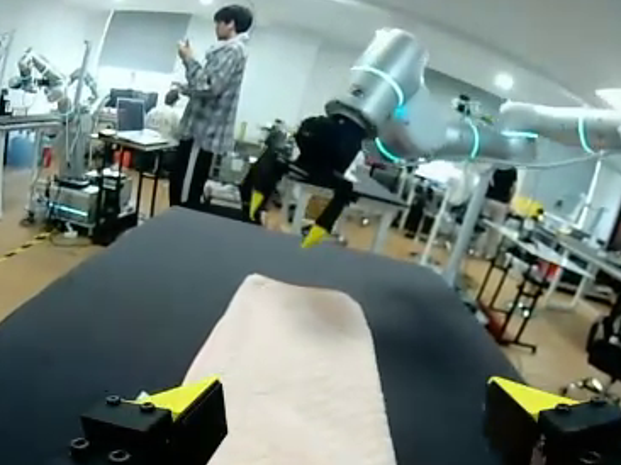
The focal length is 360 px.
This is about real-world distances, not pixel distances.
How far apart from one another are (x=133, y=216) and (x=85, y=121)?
807 mm

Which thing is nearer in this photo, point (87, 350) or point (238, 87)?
point (87, 350)

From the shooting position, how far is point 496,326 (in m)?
2.265

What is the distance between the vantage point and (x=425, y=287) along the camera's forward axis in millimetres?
722

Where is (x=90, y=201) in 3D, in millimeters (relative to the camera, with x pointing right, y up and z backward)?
(-1434, 214, -2020)

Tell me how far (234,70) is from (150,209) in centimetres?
144.3

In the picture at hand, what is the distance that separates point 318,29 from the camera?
3273mm

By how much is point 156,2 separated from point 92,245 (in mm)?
2664

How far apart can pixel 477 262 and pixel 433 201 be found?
0.913m

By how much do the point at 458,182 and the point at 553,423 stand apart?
3.035m

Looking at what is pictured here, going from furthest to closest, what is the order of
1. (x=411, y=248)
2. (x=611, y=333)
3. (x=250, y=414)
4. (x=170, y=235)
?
1. (x=411, y=248)
2. (x=611, y=333)
3. (x=170, y=235)
4. (x=250, y=414)

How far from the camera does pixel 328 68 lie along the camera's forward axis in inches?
140.24

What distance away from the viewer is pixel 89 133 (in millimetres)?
2175

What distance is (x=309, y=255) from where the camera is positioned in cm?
73.3

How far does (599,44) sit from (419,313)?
8.915ft

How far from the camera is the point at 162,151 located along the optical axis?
1.960m

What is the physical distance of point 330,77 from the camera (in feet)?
11.779

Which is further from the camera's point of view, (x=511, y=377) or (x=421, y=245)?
(x=421, y=245)

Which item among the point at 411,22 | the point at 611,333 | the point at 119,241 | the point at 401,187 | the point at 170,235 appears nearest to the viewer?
the point at 119,241

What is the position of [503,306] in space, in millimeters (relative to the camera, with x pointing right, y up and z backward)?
(1637, -629, -2716)

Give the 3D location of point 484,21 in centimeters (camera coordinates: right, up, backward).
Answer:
(129.6, 167.6, -220.9)

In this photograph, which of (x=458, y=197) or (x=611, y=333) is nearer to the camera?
(x=611, y=333)

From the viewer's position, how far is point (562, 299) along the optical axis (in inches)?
129.00
